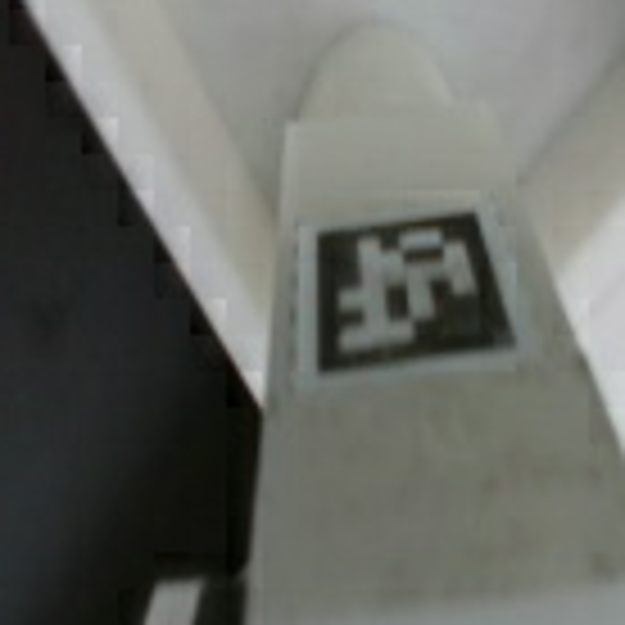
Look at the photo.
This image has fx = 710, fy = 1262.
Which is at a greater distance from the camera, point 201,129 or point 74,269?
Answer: The farther one is point 74,269.
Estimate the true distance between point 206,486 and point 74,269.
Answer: Around 3.7 centimeters, point to point.
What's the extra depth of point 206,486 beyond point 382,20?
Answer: 2.7 centimeters.
